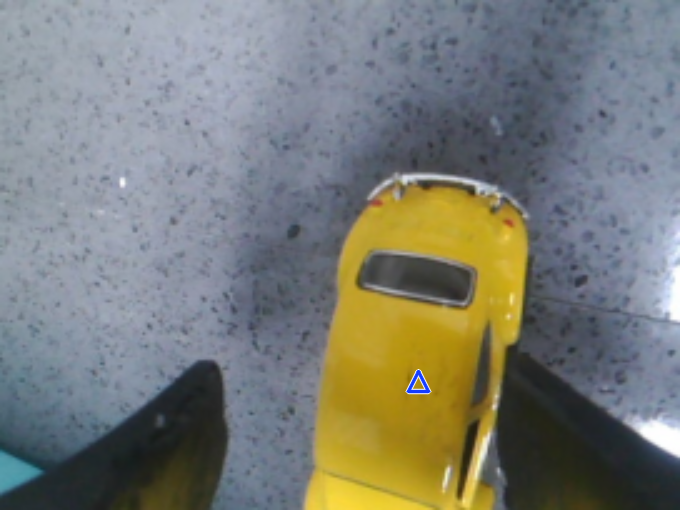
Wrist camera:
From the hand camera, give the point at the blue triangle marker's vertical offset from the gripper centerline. 0.6 cm up
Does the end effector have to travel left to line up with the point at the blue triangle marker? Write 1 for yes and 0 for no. 0
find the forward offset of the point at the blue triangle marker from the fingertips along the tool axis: 0.7 cm
